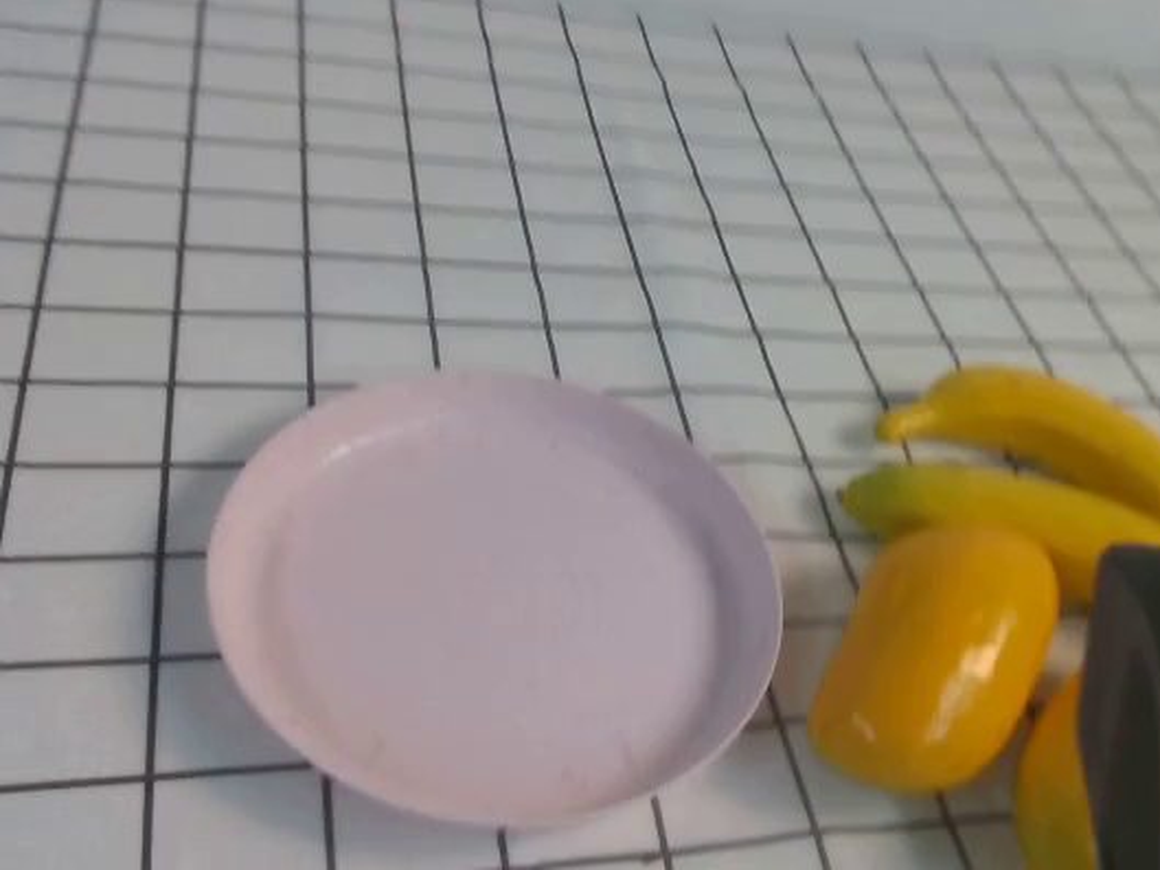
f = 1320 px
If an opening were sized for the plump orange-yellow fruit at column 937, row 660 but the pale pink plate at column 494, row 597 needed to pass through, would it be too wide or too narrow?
Too narrow.
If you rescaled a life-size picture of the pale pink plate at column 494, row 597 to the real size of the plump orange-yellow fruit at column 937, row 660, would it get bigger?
No.
